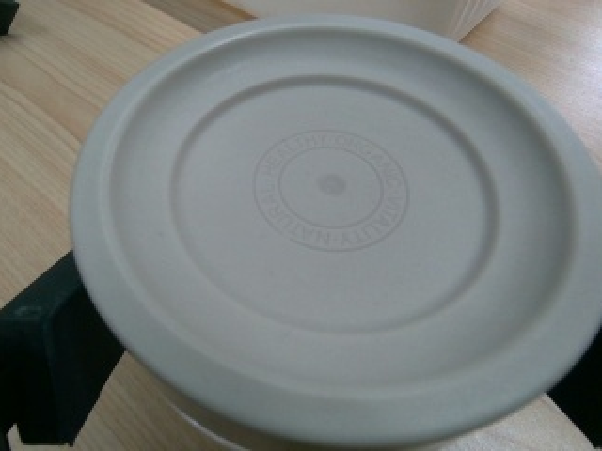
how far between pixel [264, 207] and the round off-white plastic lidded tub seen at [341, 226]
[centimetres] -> approximately 1.5 centimetres
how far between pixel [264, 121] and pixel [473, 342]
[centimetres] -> approximately 5.8 centimetres
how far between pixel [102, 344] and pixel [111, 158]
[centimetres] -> approximately 3.7 centimetres
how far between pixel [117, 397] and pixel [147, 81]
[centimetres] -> approximately 9.5 centimetres
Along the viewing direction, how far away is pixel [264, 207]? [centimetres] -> approximately 7.7 centimetres
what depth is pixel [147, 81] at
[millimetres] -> approximately 83 millimetres
